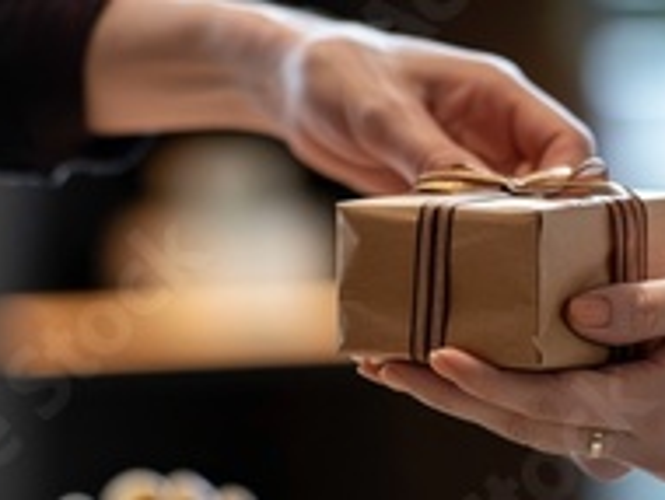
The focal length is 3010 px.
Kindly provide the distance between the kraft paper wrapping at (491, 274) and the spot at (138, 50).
Approximately 16 in.

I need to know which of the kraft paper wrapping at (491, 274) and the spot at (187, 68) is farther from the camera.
The spot at (187, 68).

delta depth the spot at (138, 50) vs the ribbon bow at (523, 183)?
Approximately 12 in.

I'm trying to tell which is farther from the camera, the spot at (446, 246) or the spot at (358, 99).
The spot at (358, 99).

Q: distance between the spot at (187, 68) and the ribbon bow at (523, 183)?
Approximately 14 in.

